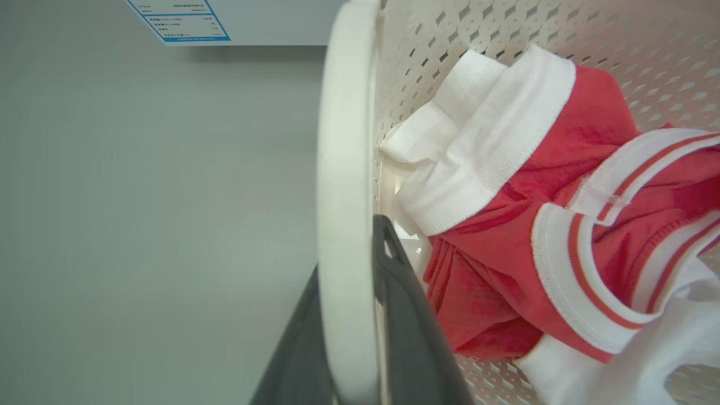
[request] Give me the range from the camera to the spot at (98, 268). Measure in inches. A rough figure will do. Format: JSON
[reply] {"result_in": 11}
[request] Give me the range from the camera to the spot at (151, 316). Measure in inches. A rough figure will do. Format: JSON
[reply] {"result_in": 11}
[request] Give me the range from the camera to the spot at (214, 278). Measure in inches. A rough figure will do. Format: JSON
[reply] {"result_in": 12}
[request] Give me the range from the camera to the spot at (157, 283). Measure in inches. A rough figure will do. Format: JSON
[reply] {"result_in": 11}
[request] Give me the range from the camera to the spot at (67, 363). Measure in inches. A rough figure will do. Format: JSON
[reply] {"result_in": 11}
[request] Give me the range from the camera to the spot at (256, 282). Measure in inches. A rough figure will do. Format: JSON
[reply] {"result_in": 12}
